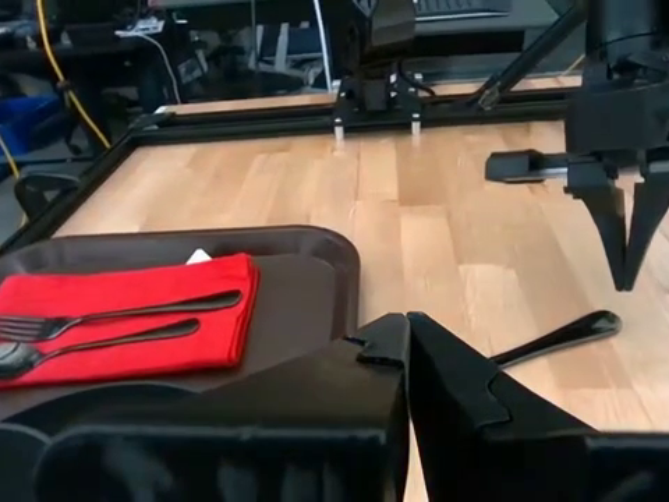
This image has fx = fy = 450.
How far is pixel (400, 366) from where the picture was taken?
Roughly 74 millimetres

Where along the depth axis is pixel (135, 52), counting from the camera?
Roughly 1886 millimetres

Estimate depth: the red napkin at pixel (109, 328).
Roughly 372 millimetres

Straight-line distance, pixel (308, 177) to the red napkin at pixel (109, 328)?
Roughly 290 millimetres

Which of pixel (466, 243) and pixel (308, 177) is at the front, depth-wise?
Pixel (466, 243)

